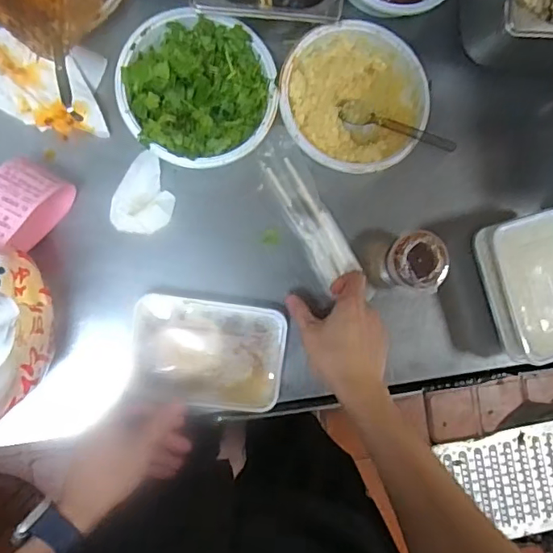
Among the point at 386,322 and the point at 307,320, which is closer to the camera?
the point at 307,320

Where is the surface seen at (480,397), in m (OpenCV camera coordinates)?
(0.570, 0.337, 1.484)

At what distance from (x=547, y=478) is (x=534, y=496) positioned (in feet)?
0.22

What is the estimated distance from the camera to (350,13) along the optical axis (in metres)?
0.65

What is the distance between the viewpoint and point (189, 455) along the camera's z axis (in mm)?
520

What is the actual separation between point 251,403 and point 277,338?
0.250 feet

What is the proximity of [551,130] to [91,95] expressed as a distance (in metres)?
0.59

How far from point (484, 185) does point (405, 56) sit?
19.3cm

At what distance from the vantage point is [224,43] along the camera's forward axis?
584 millimetres

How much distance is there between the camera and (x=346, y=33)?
603 millimetres

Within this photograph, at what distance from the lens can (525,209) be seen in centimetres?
68.3

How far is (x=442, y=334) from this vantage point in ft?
2.11

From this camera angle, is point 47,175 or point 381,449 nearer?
point 381,449

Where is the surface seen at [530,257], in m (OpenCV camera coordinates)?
(0.293, -0.022, 0.617)

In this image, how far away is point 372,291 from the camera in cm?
63.4

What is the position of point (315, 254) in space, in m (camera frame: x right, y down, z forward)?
(0.046, -0.026, 0.621)

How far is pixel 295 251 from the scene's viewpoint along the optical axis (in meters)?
0.63

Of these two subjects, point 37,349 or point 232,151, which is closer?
point 37,349

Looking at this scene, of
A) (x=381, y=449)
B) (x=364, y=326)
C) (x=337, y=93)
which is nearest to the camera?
(x=381, y=449)

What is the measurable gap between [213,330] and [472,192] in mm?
370

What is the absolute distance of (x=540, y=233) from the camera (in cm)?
62.0

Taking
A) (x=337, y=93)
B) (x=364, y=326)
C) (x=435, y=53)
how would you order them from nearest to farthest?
(x=364, y=326) → (x=337, y=93) → (x=435, y=53)

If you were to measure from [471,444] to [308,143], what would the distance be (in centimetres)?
120.7
